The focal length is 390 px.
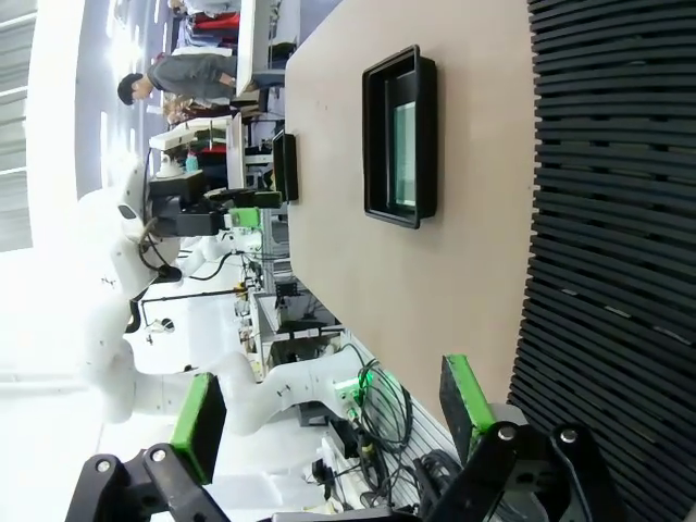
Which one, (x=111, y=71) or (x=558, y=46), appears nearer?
(x=558, y=46)

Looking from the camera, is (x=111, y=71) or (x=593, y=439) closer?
(x=593, y=439)

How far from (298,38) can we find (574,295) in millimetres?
4316

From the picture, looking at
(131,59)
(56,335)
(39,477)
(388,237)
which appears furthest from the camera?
(131,59)

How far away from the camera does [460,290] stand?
1.246 feet

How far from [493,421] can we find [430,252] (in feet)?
1.104

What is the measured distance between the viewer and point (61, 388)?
3.535 m

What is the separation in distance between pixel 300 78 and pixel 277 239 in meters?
1.805

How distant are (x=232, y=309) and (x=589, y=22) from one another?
112.22 inches

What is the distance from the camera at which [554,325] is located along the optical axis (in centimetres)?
24.3

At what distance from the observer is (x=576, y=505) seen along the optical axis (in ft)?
0.236

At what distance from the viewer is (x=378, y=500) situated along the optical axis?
978mm

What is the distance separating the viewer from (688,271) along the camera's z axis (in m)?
0.146

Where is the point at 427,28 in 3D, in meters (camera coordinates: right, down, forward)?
(0.084, -0.261, 0.367)

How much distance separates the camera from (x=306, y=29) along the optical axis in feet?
11.098

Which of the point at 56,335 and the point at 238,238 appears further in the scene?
the point at 56,335

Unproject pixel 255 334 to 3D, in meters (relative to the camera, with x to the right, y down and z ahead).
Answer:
(-0.649, 0.440, 2.615)

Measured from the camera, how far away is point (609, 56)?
169mm

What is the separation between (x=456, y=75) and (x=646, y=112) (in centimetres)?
21.8

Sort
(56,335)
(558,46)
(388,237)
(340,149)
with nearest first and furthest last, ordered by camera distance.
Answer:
(558,46), (388,237), (340,149), (56,335)

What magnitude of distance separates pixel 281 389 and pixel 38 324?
13.196ft

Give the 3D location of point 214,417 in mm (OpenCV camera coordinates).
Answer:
(-46, 50, 124)

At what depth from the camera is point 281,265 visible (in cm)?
275.9
